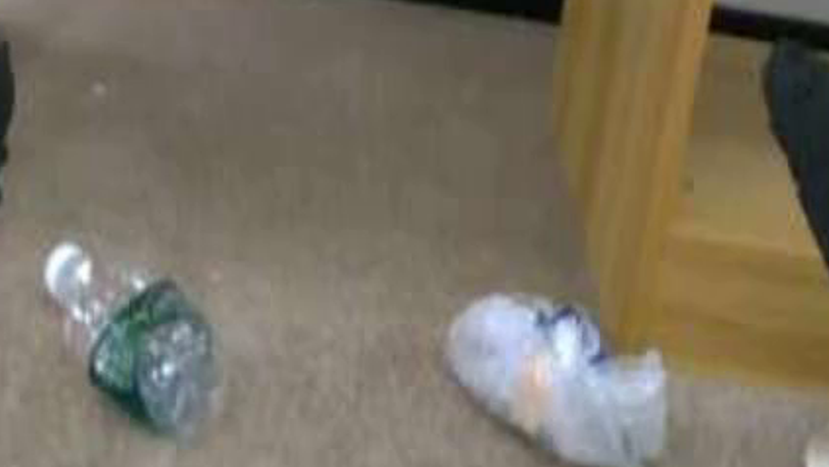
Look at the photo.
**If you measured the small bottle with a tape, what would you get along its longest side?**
Around 0.157m.

